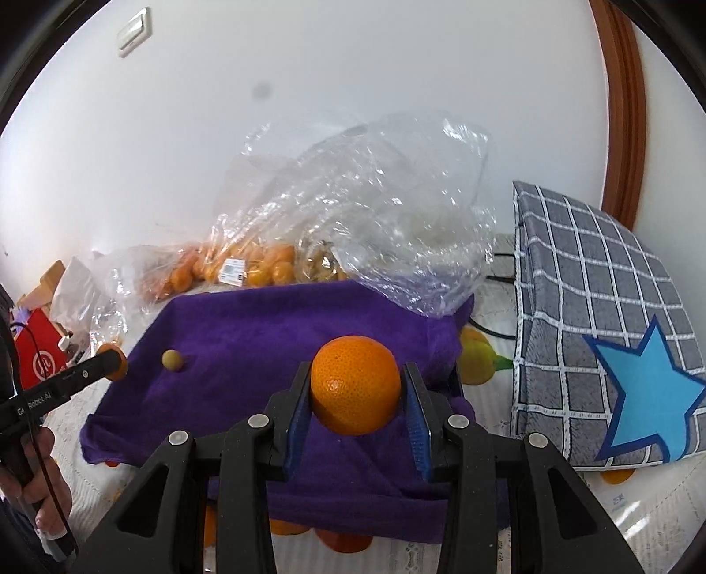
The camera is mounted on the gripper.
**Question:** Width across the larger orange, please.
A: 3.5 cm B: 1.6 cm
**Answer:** A

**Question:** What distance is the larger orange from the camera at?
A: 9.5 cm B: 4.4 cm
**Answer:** A

